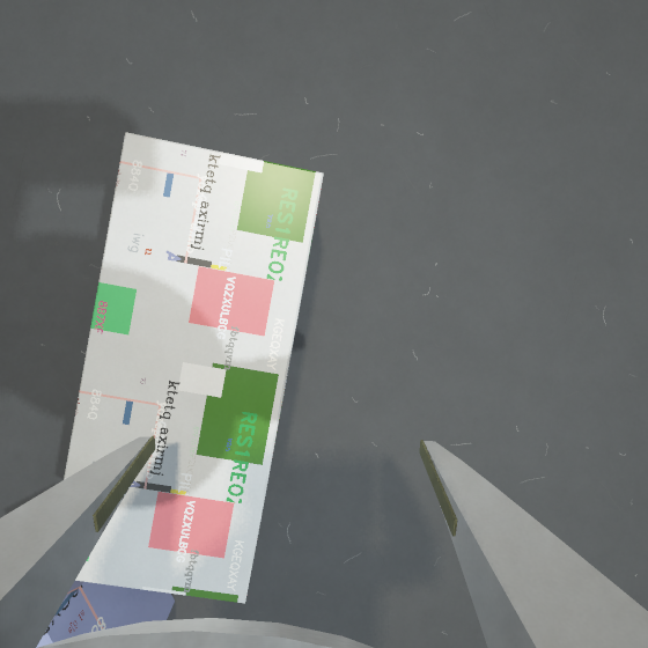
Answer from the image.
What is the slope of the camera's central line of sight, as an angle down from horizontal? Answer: Roughly 86 deg
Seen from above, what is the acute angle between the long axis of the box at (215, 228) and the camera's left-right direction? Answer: Roughly 80 deg
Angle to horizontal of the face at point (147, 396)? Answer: Roughly 0 deg
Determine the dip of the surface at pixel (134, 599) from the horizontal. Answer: Roughly 90 deg
